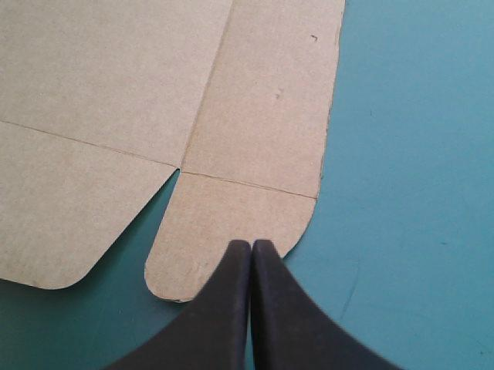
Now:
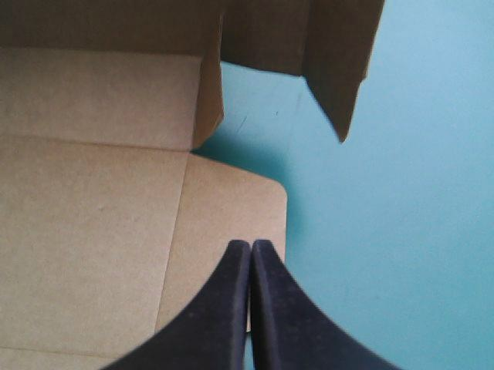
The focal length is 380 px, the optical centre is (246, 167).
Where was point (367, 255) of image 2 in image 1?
[431, 196]
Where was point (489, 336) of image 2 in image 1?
out of view
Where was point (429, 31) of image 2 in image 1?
out of view
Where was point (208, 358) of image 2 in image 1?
on the gripper
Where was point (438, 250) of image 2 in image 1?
out of view
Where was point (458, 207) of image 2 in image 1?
out of view
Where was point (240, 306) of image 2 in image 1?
on the gripper
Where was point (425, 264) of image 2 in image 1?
out of view
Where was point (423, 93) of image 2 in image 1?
out of view
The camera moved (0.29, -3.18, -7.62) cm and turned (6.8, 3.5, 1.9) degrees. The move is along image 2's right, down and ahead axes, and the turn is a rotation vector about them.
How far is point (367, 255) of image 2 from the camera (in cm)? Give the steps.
Same point in image 1: (431, 196)
Lens distortion: small
With the camera's turn undone = (431, 196) rotated by (-6.8, -3.5, -1.9) degrees = (407, 235)
Parallax in x = 407 - 367 = 40 px
Pixels from centre = 407 - 246 = 161 px
Depth = (focal length × move right - pixels from centre × move ahead) / parallax = (380 × 0.29 - 161 × (-7.62)) / 40 = (110.2 - (-1226.82)) / 40 = 1337.02 / 40 = 33.4 cm
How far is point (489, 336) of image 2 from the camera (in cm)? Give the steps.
Same point in image 1: out of view, so can't triangulate
Depth by eye ≈ 30.7 cm
